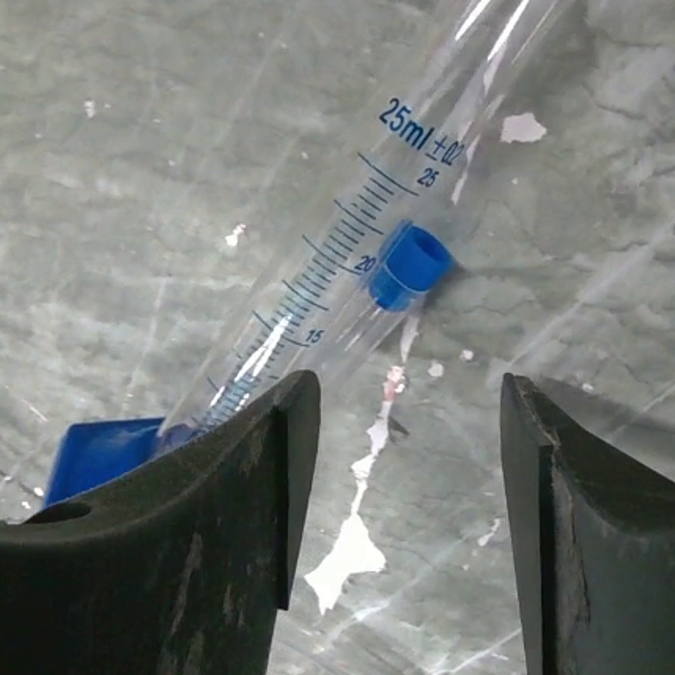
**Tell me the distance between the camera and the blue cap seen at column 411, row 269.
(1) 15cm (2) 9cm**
1

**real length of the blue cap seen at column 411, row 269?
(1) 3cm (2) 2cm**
2

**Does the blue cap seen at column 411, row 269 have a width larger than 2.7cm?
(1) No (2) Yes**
1

